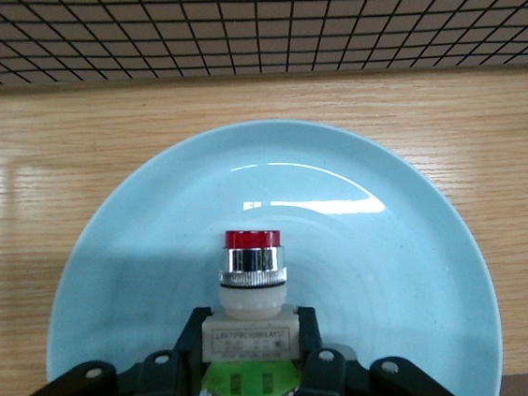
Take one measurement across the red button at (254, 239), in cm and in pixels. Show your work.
True size ≈ 2.2 cm
Endpoints: (226, 239), (279, 239)
Size in pixels = 279 − 226 = 53 px
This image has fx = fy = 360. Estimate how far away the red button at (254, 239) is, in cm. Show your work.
Depth = focal length × true size ÷ size in pixels = 360 × 2.2 ÷ 53 = 14.9 cm
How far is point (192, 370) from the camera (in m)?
0.127
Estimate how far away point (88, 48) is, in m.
0.340
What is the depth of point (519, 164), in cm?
18.2
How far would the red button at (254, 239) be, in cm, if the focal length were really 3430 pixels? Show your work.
Depth = focal length × true size ÷ size in pixels = 3430 × 2.2 ÷ 53 = 142.4 cm
